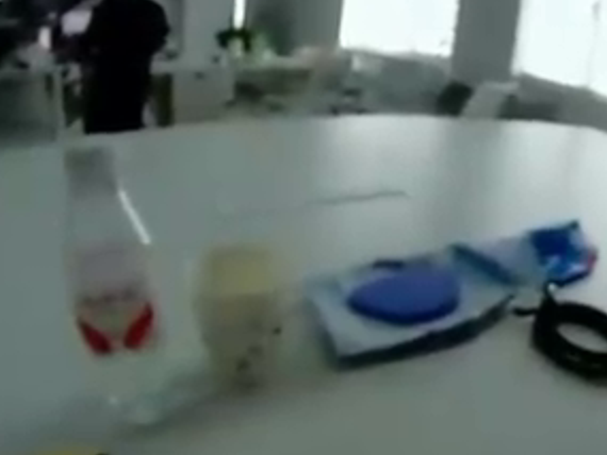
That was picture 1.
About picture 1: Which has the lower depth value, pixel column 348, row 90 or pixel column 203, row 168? Pixel column 203, row 168
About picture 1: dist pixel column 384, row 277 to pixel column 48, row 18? About 134.6 inches
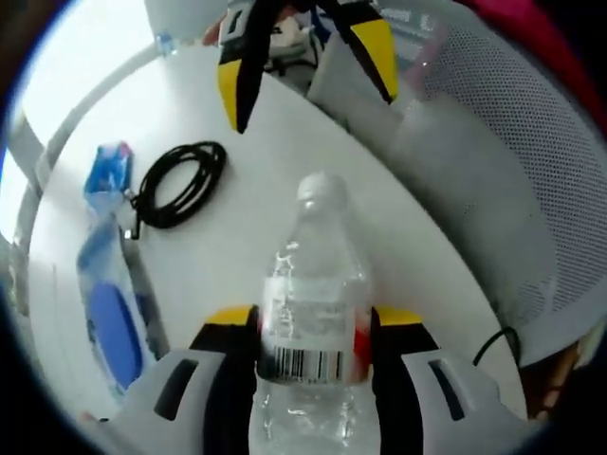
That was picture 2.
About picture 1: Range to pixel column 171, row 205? About 24.2 inches
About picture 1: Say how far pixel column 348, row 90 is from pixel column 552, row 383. About 113.3 inches
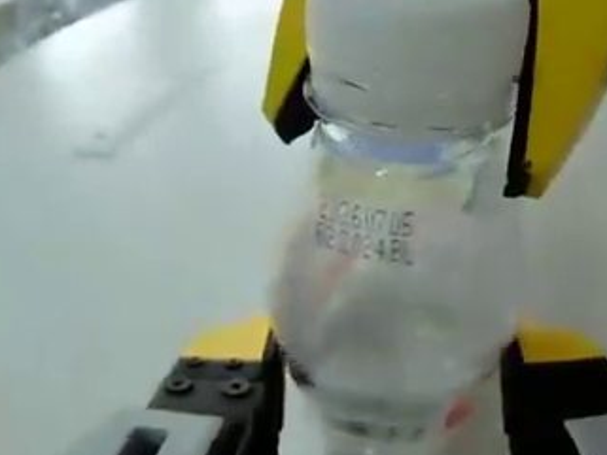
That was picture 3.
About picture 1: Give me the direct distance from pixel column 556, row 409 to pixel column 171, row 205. About 20.8 inches
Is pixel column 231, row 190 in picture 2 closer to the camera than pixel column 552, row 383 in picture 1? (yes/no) Yes
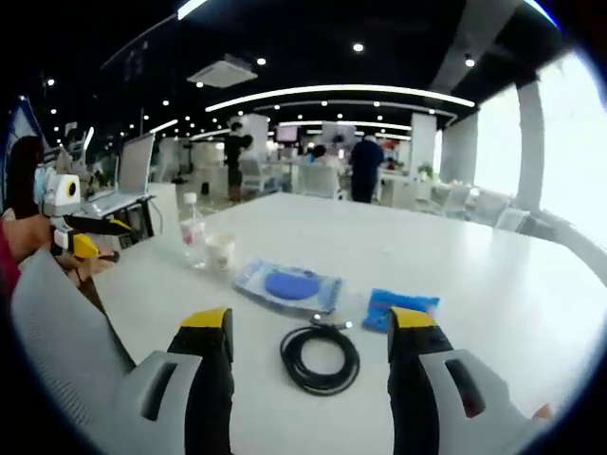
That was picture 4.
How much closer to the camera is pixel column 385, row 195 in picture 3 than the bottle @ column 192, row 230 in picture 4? 13.1 inches
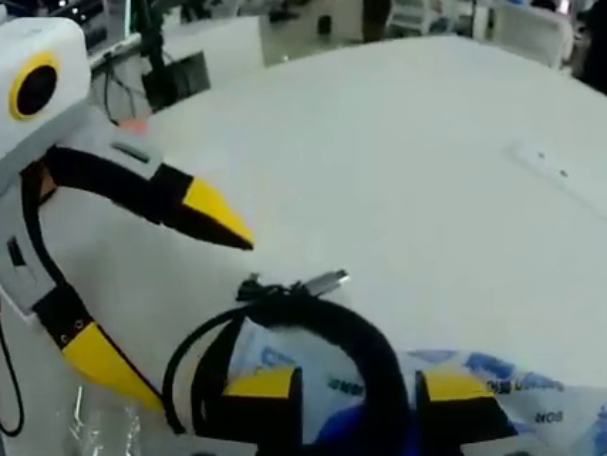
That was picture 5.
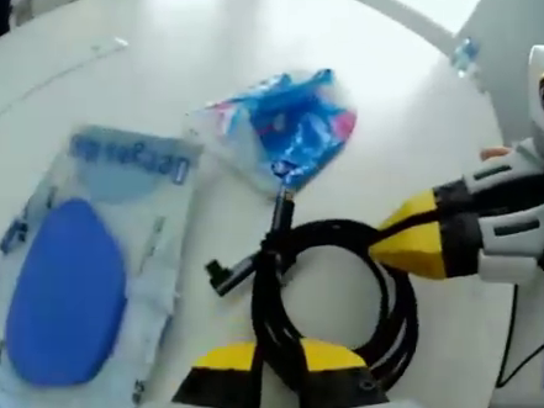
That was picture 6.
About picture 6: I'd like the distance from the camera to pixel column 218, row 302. About 5.1 inches
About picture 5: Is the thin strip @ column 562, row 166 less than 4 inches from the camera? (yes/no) No
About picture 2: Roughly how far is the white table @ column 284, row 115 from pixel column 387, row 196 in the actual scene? About 6.0 inches
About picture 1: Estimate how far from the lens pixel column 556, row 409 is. About 10.8 inches
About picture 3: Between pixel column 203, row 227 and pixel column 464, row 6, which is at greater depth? Pixel column 203, row 227
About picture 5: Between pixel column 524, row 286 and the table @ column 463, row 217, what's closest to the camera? Pixel column 524, row 286
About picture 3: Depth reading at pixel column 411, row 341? About 2.9 inches
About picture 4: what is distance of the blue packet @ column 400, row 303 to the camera About 11.9 inches
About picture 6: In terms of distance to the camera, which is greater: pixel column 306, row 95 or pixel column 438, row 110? Pixel column 438, row 110
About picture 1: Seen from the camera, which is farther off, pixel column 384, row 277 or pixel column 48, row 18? Pixel column 48, row 18
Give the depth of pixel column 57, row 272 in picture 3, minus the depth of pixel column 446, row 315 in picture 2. 5.2 inches
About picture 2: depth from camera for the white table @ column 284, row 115 About 8.4 inches
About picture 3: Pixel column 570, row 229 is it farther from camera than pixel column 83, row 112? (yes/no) No
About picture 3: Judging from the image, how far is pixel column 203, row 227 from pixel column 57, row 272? About 4.6 inches
